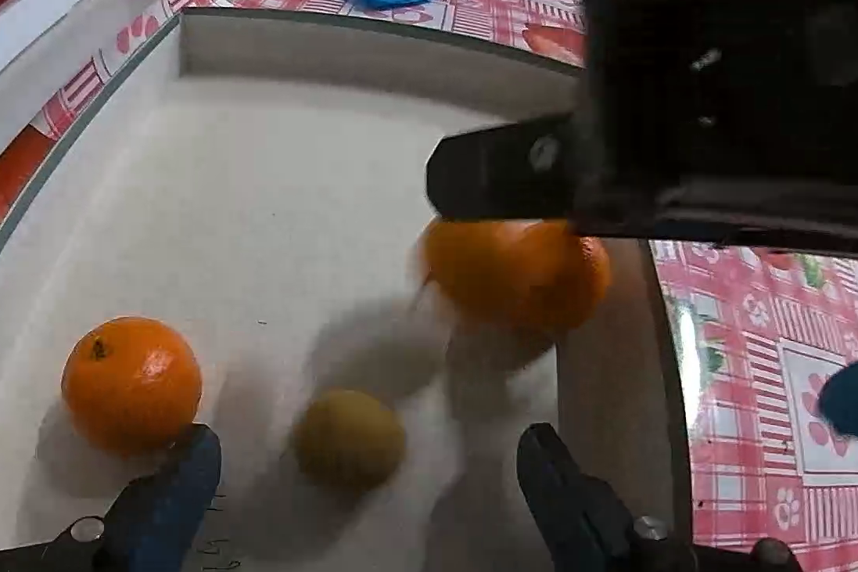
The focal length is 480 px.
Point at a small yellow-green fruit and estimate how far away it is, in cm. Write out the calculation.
Pixel: (350, 438)
Opposite edges: (302, 413), (394, 474)
Apparent size = sqrt((394 - 302)^2 + (474 - 413)^2) = 110 px
True size: about 2.9 cm
Distance from the camera = focal length * true size / apparent size = 480 * 2.9 / 110 = 12.7 cm
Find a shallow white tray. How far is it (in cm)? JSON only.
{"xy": [302, 55], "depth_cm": 21.4}
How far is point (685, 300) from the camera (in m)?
0.170
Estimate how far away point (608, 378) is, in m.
0.143
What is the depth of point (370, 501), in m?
0.121
